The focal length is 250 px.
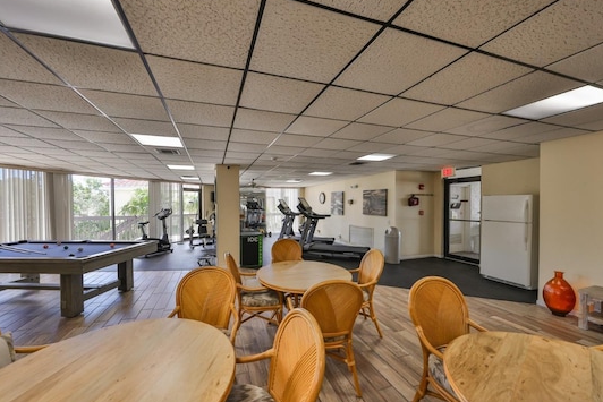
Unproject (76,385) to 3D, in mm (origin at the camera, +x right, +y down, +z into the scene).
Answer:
(-865, 708, 897)

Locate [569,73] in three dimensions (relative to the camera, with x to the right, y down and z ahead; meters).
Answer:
(1.82, -0.87, 1.83)

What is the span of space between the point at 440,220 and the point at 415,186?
1.13 meters

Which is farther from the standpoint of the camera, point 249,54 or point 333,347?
point 333,347

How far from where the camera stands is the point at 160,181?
8.09 m

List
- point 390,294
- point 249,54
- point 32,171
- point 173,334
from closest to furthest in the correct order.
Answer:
point 173,334
point 249,54
point 390,294
point 32,171

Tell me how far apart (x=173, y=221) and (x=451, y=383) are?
9.52m

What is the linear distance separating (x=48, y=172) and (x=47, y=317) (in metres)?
4.63

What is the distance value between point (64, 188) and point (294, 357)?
7809 millimetres

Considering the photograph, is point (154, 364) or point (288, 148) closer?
point (154, 364)

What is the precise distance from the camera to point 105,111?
2.34 meters

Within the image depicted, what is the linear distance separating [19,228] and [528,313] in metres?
9.36

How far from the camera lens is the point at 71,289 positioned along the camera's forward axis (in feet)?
9.52

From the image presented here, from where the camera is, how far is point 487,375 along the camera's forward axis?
1109 millimetres

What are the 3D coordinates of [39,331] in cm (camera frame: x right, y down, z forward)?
(-290, 144, 258)

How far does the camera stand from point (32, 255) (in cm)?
312

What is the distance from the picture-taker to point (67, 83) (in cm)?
181

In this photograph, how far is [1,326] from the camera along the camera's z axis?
2.63m

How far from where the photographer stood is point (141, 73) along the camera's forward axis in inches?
67.2

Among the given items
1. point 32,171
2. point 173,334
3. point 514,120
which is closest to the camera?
point 173,334

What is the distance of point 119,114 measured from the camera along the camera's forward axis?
2423mm

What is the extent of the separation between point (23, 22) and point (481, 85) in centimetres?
287

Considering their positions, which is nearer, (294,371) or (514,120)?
(294,371)
